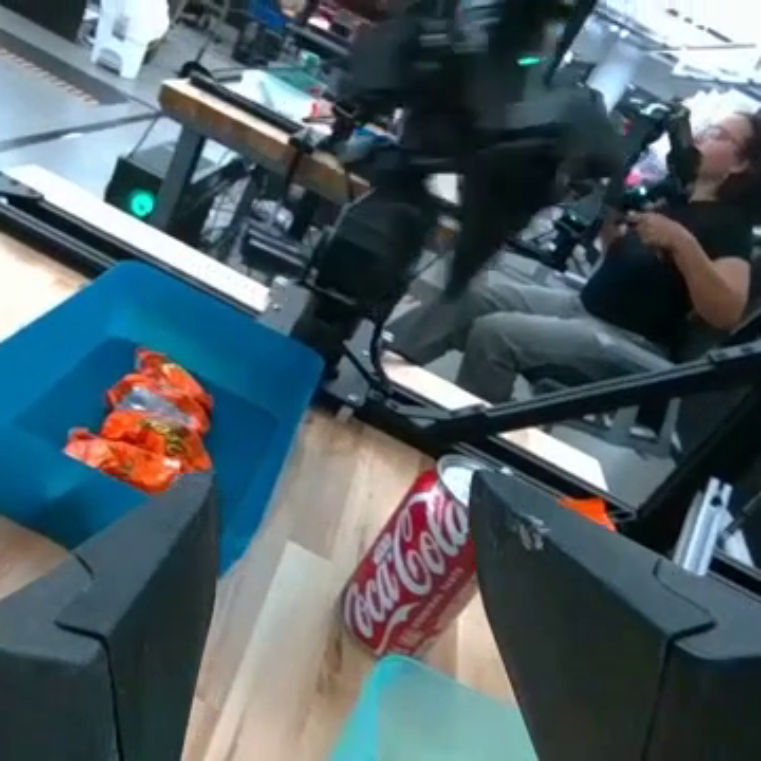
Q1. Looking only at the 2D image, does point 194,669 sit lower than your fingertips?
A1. Yes

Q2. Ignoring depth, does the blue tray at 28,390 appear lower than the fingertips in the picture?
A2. No

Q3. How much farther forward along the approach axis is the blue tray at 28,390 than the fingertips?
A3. 34.1 cm

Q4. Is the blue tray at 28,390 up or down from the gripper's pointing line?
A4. Down

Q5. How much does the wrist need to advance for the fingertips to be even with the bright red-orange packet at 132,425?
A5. 32.8 cm

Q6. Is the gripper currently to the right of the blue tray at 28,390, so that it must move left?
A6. Yes

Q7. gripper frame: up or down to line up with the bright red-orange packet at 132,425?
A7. Down

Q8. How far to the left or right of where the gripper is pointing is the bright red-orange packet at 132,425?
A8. 11.7 cm left

